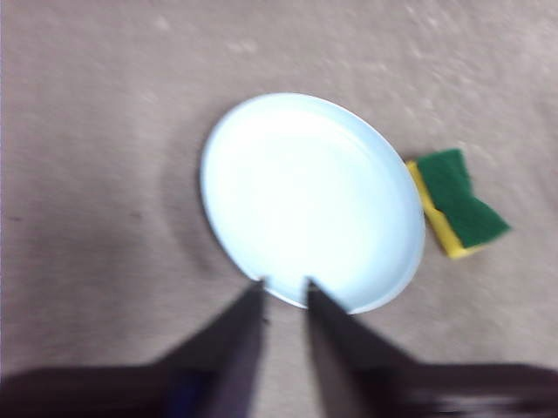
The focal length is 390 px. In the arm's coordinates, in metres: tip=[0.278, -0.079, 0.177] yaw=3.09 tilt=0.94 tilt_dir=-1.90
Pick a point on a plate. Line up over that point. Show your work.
Plate: at (309, 195)
Where the gripper would land: (198, 377)
Offset right in the picture ~ 0.080 m
Offset up in the picture ~ 0.150 m
Picture right, in the arm's axes = (cos(yaw), sin(yaw)) = (cos(3.09), sin(3.09)) = (-0.999, 0.052)
Picture up, in the arm's axes = (-sin(yaw), cos(yaw)) = (-0.052, -0.999)
Move = offset right * picture right + offset up * picture up = 0.080 * (-0.999, 0.052) + 0.150 * (-0.052, -0.999) = (-0.088, -0.146) m
Target = tip + move = (0.278, -0.079) + (-0.088, -0.146) = (0.190, -0.225) m
Distance to move = sqrt((-0.088)**2 + (-0.146)**2) = 0.170 m
Lined up to begin with (within 0.02 m)? 0.170 >= 0.02, so no
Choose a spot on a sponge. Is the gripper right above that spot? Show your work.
Sponge: at (460, 202)
Where the gripper would land: (198, 377)
Offset right in the picture ~ 0.228 m
Offset up in the picture ~ 0.160 m
Picture right, in the arm's axes = (cos(yaw), sin(yaw)) = (cos(3.09), sin(3.09)) = (-0.999, 0.052)
Picture up, in the arm's axes = (-sin(yaw), cos(yaw)) = (-0.052, -0.999)
Move = offset right * picture right + offset up * picture up = 0.228 * (-0.999, 0.052) + 0.160 * (-0.052, -0.999) = (-0.236, -0.148) m
Target = tip + move = (0.278, -0.079) + (-0.236, -0.148) = (0.042, -0.227) m
Distance to move = sqrt((-0.236)**2 + (-0.148)**2) = 0.279 m
Lined up (within 0.02 m)? 0.279 >= 0.02, so no
